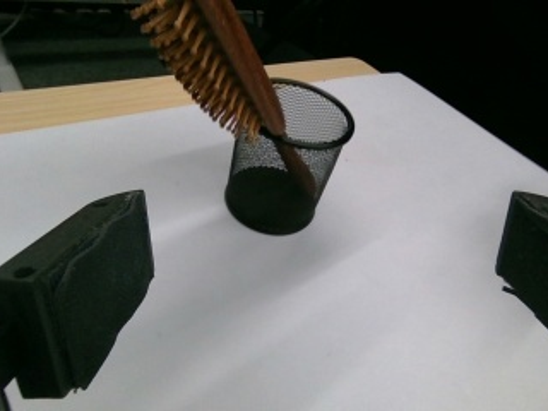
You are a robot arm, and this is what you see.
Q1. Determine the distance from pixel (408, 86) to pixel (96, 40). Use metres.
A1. 1.646

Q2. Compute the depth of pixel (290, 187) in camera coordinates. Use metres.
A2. 0.281

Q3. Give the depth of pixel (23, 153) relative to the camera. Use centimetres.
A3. 32.0

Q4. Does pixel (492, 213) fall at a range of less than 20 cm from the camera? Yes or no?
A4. no

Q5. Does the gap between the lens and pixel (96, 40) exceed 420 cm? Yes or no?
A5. no

